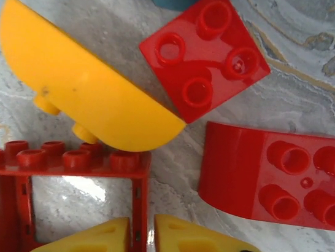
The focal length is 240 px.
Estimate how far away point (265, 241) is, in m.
0.103
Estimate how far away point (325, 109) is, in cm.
9.3
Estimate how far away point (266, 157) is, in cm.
8.1
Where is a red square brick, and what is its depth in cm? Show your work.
Location: (206, 56)
Edges: (160, 82), (246, 29)
Size in pixels = sqrt((246 - 160)^2 + (82 - 29)^2) = 101 px
Physical size ≈ 3.1 cm
Distance = focal length * physical size / size in pixels = 240 * 3.1 / 101 = 7.4 cm
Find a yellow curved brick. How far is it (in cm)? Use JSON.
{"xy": [78, 92], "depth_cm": 7.0}
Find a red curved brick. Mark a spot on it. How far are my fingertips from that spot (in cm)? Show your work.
Where the fingertips would meet: pixel (142, 226), depth ≈ 9.3 cm
Red curved brick: pixel (267, 172), depth ≈ 8.1 cm
Ahead = object depth - fingertip depth = 8.1 - 9.3 = -1.2 cm
Right of the fingertips ≈ 4.3 cm
Down from the fingertips ≈ -2.3 cm
Distance = sqrt(ahead^2 + right^2 + down^2) = sqrt((-1.2)^2 + 4.3^2 + (-2.3)^2) = 5.0 cm
